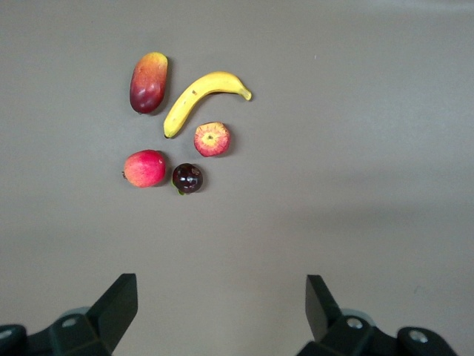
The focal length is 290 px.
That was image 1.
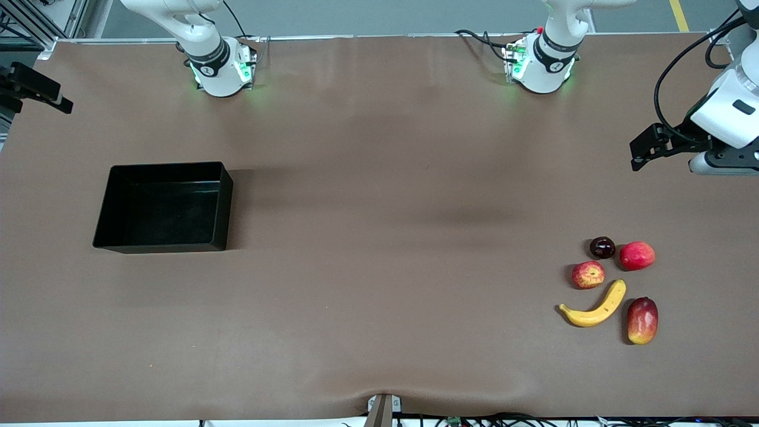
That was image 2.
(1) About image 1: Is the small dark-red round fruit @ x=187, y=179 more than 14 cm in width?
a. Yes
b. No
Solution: b.
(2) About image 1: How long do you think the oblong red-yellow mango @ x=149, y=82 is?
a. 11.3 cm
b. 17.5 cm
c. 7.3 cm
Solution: a.
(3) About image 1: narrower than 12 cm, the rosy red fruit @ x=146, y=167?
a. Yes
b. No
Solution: a.
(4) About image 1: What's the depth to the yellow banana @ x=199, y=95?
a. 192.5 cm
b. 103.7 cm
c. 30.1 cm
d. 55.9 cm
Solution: d.
